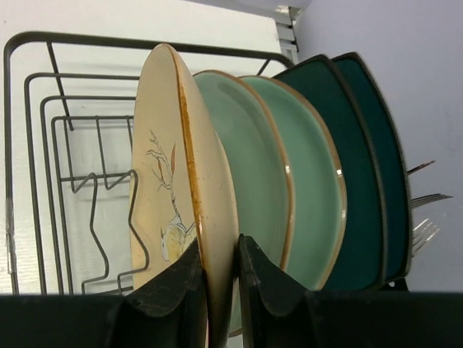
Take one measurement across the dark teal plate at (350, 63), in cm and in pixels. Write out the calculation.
True size: about 15.9 cm
Edges: (354, 52), (408, 271)
Size in pixels = sqrt((408 - 354)^2 + (271 - 52)^2) = 226 px
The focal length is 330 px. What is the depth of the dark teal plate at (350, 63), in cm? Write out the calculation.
Distance = focal length * true size / size in pixels = 330 * 15.9 / 226 = 23.2 cm
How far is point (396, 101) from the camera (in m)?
0.38
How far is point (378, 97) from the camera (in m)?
0.23
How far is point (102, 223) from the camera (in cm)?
31.8
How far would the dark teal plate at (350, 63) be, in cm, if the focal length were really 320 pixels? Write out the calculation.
Distance = focal length * true size / size in pixels = 320 * 15.9 / 226 = 22.5 cm
